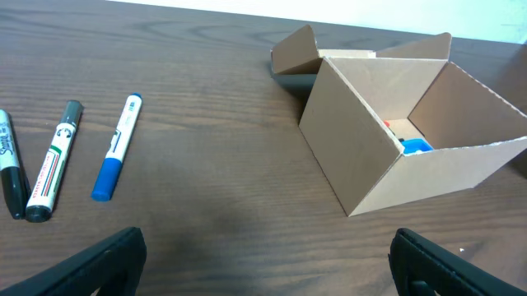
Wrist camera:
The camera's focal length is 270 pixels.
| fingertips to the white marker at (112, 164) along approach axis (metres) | 0.140 |
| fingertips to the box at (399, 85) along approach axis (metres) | 0.284 |
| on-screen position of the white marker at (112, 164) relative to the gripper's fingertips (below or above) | above |
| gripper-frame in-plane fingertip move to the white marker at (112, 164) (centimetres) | left: 13.9, down: 4.7 |
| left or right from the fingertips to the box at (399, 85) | right |
